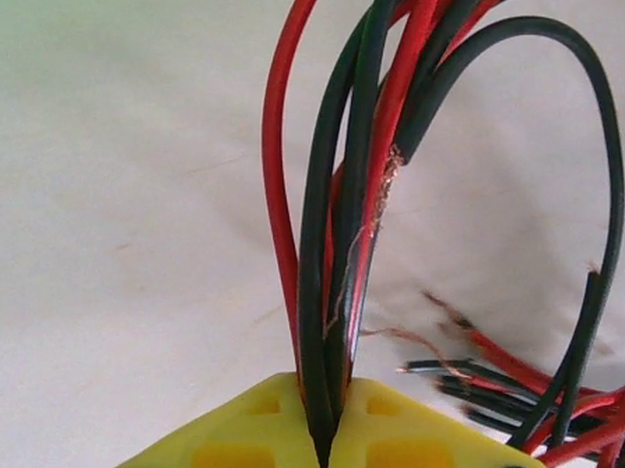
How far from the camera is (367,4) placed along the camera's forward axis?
0.164 meters

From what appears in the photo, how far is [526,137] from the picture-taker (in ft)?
0.558

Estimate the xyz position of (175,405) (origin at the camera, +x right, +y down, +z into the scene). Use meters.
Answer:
(-0.040, 0.050, 0.163)

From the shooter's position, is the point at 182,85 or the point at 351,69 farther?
the point at 182,85

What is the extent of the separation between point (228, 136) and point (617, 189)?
0.400 feet

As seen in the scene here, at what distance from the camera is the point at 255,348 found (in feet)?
0.541

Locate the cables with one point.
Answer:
[353, 194]

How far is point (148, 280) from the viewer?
0.161 metres

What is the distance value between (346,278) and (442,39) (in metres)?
0.040

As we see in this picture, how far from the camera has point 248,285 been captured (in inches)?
6.46

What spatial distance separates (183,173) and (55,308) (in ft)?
0.175

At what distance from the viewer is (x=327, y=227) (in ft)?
0.250

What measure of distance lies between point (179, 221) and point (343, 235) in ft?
0.315

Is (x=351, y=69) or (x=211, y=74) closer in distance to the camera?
(x=351, y=69)

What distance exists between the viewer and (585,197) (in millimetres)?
173

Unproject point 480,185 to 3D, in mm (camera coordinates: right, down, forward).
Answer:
(52, -15, 169)

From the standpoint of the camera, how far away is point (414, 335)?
169mm
